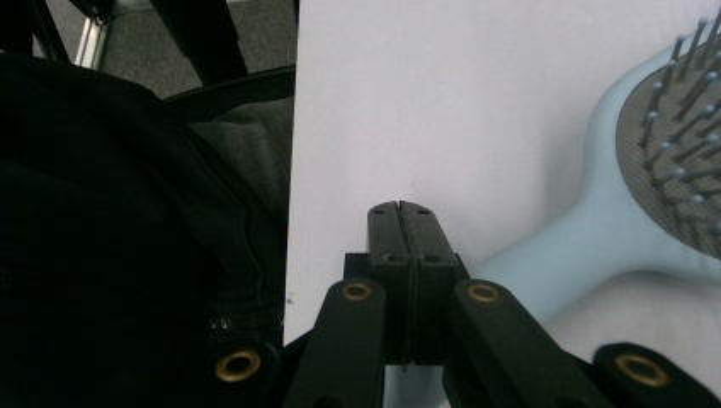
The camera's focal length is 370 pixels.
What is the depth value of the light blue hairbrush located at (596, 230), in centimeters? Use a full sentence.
The estimated depth of the light blue hairbrush located at (596, 230) from the camera is 9.8 centimeters.
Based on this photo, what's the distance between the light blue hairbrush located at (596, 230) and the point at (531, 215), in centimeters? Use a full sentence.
Taking depth into account, the light blue hairbrush located at (596, 230) and the point at (531, 215) are 2.5 centimeters apart.
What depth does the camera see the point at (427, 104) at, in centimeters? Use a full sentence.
Along the camera's viewing axis, the point at (427, 104) is 14.0 centimeters out.
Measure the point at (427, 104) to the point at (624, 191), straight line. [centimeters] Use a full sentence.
A string stretched from the point at (427, 104) to the point at (624, 191) would measure 7.1 centimeters.
